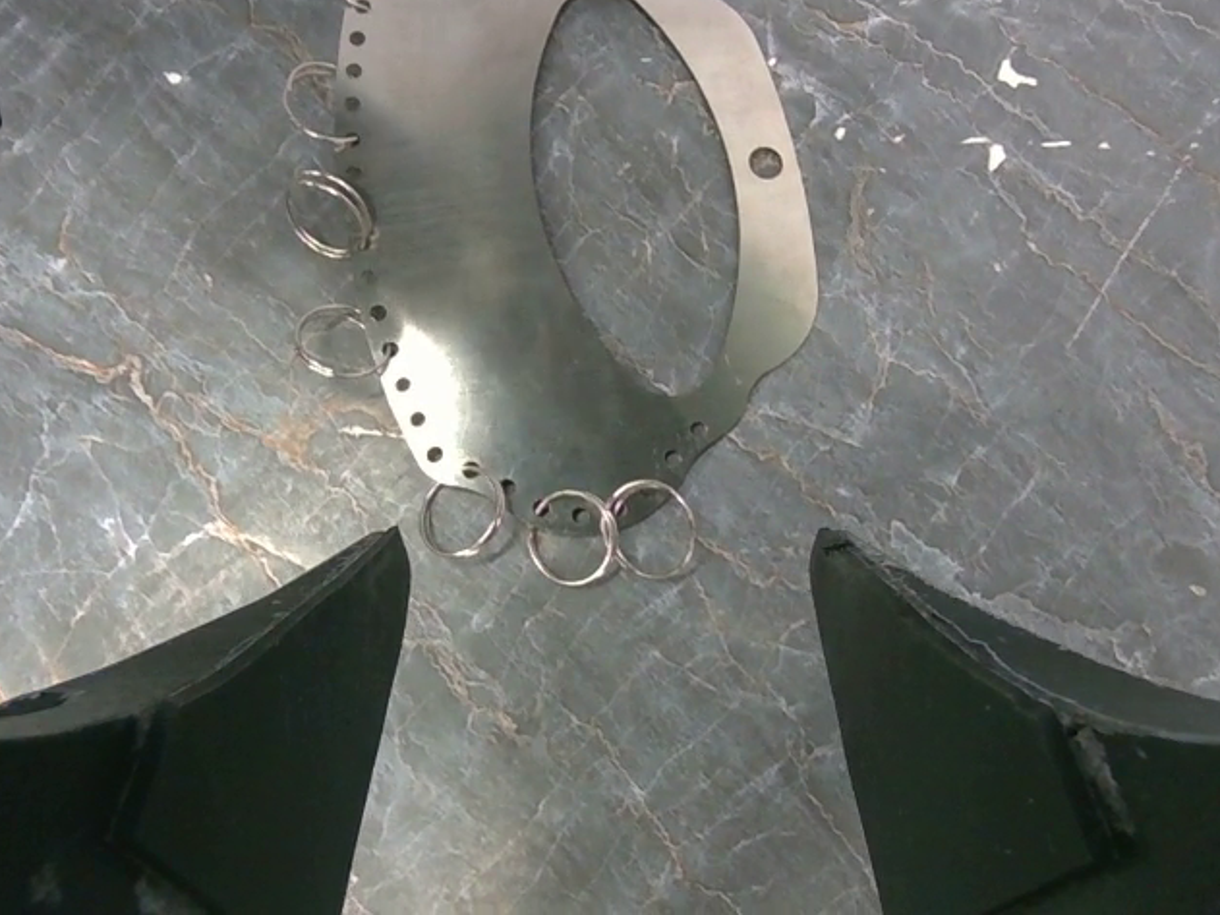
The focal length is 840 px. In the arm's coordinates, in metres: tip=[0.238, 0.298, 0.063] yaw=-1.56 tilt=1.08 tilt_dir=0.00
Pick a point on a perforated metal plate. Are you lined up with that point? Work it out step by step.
Perforated metal plate: pixel (515, 397)
Spot straight below the gripper: (602, 566)
Error right in the picture ≈ -0.022 m
Error up in the picture ≈ 0.042 m
Picture right, in the arm's axes = (cos(yaw), sin(yaw)) = (cos(-1.56), sin(-1.56)) = (0.011, -1.000)
Picture up, in the arm's axes = (-sin(yaw), cos(yaw)) = (1.000, 0.011)
Move = error right * picture right + error up * picture up = -0.022 * (0.011, -1.000) + 0.042 * (1.000, 0.011) = (0.042, 0.022) m
Target = tip + move = (0.238, 0.298) + (0.042, 0.022) = (0.280, 0.320) m
Distance to move = sqrt(0.042^2 + 0.022^2) = 0.047 m
Lined up (within 0.02 m)? 0.047 >= 0.02, so no
